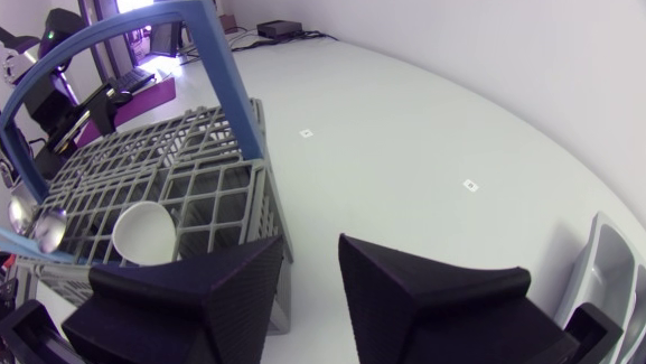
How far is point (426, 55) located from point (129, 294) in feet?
2.183

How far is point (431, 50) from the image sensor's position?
1.674ft

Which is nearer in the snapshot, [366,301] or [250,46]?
[366,301]

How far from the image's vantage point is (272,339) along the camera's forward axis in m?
0.166

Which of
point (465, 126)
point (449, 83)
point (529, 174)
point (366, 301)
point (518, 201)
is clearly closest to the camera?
point (366, 301)

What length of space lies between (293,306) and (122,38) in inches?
179.08

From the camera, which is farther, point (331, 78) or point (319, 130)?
point (331, 78)

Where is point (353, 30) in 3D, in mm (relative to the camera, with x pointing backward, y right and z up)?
(-712, 101, 484)

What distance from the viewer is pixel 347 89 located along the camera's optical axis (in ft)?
1.542

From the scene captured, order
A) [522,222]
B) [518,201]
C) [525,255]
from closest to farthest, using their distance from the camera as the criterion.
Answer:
[525,255] < [522,222] < [518,201]

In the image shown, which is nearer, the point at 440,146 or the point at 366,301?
the point at 366,301

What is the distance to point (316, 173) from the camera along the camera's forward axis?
30.1 centimetres

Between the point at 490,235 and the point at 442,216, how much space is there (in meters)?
0.058

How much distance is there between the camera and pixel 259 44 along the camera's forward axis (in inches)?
32.67

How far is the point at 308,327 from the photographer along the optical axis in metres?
0.174

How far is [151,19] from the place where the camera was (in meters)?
0.081

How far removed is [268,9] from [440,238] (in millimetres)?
1430

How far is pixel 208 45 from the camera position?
9.7 cm

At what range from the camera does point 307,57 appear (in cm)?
65.3

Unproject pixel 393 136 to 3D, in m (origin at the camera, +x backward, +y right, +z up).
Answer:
(-0.345, 0.099, 0.064)

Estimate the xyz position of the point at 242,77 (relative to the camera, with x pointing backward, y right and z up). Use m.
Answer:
(-0.578, -0.201, 0.261)

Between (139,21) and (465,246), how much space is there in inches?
11.55

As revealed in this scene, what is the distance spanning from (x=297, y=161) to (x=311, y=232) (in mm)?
109
